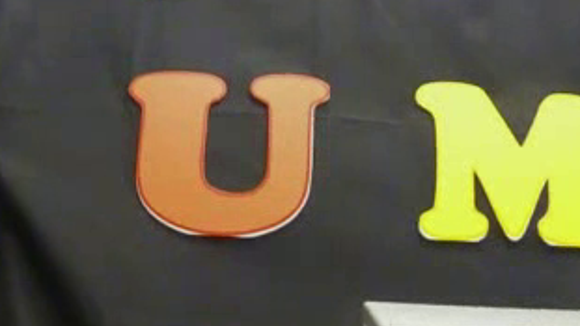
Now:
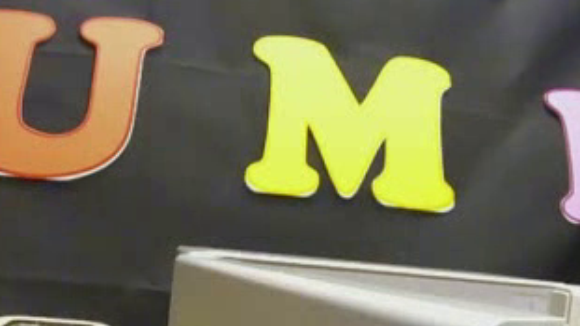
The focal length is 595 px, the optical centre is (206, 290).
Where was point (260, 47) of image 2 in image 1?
[421, 94]
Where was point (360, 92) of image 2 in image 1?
[520, 133]
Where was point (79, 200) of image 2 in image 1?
[266, 255]
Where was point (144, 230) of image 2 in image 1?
[330, 281]
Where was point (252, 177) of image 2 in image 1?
[426, 225]
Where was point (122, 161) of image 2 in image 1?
[303, 216]
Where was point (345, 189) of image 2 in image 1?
[513, 231]
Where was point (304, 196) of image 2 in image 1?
[476, 241]
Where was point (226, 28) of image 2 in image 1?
[388, 77]
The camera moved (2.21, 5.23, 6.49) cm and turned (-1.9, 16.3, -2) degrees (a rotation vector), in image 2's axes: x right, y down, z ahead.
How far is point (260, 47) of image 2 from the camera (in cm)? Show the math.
In image 1: (421, 94)
Lens distortion: too large to triangulate
Estimated depth: about 85.7 cm
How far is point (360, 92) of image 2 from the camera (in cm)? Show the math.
In image 1: (520, 133)
Lens distortion: too large to triangulate
Estimated depth: about 88.4 cm
